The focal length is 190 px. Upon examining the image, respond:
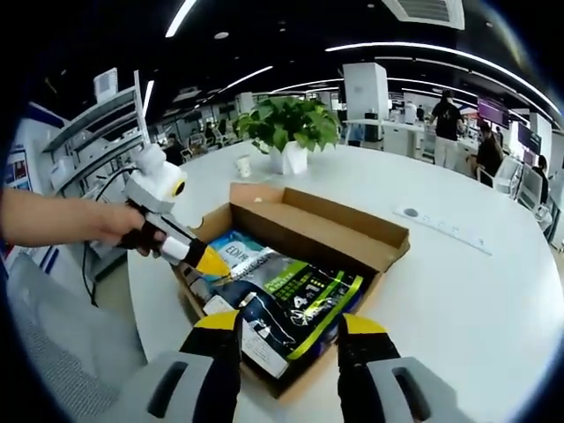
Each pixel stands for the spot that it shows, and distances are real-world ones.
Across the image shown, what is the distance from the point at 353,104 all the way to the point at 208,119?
4895mm

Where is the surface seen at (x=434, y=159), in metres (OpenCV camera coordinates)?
(2.130, -0.994, 1.980)

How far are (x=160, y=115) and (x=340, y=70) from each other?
600.2cm

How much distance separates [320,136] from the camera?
58.8cm

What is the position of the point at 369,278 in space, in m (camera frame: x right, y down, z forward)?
(0.085, 0.055, 0.180)

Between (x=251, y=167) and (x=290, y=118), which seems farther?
(x=251, y=167)

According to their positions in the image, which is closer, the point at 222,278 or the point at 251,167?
the point at 222,278

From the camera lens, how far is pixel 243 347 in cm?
14.4

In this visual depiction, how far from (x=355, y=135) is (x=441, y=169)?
11.472 feet

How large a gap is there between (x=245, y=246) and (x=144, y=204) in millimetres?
186

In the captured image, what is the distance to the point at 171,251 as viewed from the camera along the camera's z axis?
183mm

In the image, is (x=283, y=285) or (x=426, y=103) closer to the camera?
(x=283, y=285)

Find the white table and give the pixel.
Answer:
[476,300]

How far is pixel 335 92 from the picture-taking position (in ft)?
15.99

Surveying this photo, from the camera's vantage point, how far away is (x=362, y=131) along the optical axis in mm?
3609

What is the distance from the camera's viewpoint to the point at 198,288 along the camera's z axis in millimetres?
234

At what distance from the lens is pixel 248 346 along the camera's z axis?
145 mm

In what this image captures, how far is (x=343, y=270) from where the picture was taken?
205 mm
